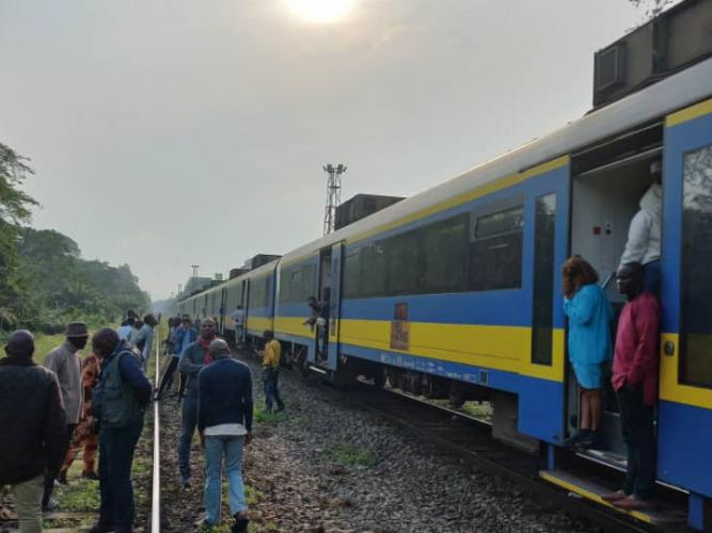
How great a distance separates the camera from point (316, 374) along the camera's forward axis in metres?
17.6

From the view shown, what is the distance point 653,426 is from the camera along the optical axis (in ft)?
15.1

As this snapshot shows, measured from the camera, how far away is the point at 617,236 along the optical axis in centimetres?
582

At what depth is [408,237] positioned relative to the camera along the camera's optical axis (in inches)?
394

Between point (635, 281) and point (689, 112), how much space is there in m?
1.09

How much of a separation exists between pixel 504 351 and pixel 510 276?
2.34 ft

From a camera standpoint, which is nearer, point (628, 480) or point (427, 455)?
point (628, 480)

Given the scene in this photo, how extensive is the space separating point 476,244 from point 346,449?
10.5 ft

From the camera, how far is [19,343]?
4.49m

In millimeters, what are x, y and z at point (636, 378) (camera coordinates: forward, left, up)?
(4519, -1742, -699)

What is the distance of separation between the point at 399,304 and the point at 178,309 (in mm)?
64584

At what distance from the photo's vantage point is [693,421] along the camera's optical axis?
4242mm

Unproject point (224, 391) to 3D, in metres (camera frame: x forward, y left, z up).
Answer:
(6.03, 1.10, -1.05)

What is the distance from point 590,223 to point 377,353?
5.71 metres

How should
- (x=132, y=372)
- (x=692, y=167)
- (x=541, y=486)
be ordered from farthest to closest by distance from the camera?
(x=541, y=486), (x=132, y=372), (x=692, y=167)

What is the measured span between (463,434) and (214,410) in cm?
465

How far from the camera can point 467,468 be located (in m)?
7.88

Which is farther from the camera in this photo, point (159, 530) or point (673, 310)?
point (159, 530)

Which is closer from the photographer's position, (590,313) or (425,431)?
(590,313)

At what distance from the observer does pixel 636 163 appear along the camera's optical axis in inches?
213

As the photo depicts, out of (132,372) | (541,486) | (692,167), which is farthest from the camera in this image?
(541,486)

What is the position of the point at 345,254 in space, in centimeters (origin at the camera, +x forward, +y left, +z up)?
(1346, 20, 23)

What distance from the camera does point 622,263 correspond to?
186 inches
